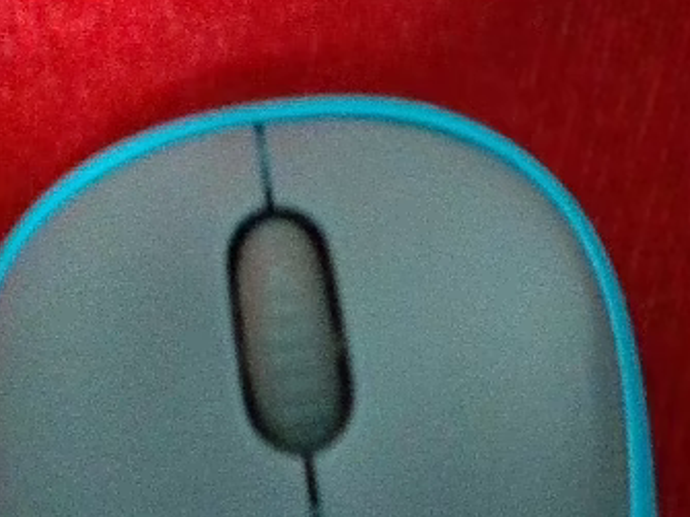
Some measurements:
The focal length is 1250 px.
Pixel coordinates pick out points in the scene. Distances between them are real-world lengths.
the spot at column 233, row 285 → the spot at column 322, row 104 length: 1.7 centimetres
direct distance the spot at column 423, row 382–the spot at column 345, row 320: 0.8 centimetres
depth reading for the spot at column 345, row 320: 9.9 centimetres
